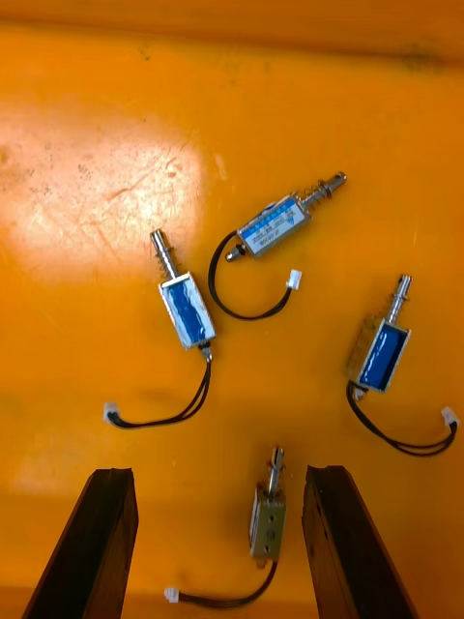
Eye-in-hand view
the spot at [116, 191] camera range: 0.169 m
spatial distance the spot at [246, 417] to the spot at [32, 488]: 0.112 m
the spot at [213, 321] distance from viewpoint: 0.176 m
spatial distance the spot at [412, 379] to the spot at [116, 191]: 0.163 m
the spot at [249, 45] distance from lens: 0.162 m
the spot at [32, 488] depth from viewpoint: 0.186 m
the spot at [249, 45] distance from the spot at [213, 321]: 0.121 m
